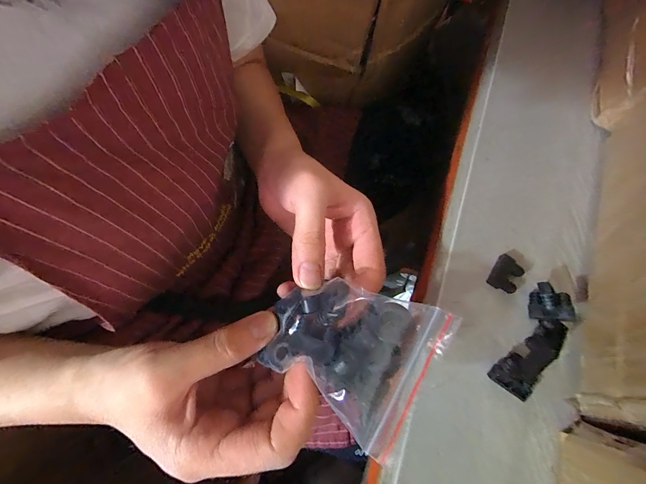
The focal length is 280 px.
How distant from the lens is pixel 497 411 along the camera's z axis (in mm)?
189

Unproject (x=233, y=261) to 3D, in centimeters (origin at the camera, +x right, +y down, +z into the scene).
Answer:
(-9.7, 2.1, 30.9)

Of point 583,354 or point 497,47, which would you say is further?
point 497,47

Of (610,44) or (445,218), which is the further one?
(610,44)

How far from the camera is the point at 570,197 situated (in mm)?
245

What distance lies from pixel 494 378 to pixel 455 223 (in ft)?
0.370

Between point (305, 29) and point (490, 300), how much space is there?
1.110 feet

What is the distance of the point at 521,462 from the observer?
0.185m

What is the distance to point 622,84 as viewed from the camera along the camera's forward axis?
0.254 metres

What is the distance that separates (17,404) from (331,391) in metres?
0.200

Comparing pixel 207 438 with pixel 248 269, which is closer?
pixel 207 438

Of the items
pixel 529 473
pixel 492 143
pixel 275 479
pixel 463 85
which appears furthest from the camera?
pixel 275 479

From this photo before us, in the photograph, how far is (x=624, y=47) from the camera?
269mm

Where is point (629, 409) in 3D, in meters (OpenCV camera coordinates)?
(0.156, 0.085, 0.144)

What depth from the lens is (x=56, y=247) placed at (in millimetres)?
141

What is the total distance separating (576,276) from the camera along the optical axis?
22.3 cm

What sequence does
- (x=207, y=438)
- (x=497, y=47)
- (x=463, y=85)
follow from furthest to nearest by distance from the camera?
(x=463, y=85) → (x=497, y=47) → (x=207, y=438)

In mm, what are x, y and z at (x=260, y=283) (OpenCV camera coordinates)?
(-72, 48, 324)

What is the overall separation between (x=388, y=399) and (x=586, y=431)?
0.479 ft

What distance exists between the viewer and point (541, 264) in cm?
22.2

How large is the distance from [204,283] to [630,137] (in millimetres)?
399

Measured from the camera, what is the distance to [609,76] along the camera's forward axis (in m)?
0.272

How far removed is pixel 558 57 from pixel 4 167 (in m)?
0.535
